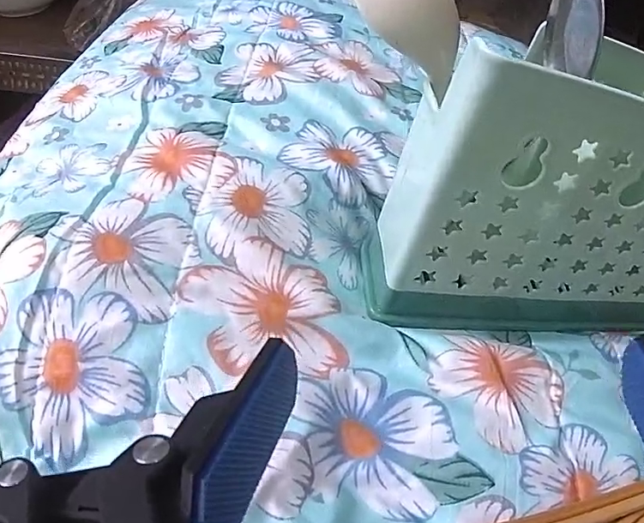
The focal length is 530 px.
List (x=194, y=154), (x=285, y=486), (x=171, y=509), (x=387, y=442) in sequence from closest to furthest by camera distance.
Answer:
(x=171, y=509) < (x=285, y=486) < (x=387, y=442) < (x=194, y=154)

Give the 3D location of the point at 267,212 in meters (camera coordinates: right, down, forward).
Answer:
(-0.027, -0.024, 0.260)

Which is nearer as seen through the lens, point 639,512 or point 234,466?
point 234,466

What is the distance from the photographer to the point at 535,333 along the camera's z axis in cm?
24.9

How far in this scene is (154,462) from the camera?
80 millimetres

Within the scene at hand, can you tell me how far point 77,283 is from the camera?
0.677 feet

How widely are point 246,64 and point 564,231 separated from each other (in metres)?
0.25

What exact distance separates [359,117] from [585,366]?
20.6 centimetres

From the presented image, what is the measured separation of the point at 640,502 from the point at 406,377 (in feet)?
0.40

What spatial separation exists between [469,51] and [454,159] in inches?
1.57

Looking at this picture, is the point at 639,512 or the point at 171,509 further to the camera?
the point at 639,512

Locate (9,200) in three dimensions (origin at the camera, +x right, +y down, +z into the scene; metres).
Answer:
(-0.168, -0.026, 0.242)

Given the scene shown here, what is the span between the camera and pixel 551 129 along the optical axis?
0.559 ft

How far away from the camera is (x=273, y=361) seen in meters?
0.12

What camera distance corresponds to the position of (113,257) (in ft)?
0.71

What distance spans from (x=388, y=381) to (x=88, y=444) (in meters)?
0.13

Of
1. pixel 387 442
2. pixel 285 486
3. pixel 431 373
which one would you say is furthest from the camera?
pixel 431 373

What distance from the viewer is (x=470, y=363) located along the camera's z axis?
0.23 meters

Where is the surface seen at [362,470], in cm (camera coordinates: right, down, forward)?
(1.2, 8.0, 19.2)

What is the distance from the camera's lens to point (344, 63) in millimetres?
372

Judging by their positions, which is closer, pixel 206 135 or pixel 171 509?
pixel 171 509

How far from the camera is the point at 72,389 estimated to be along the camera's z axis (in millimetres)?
183

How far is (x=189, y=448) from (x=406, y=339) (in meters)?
0.16
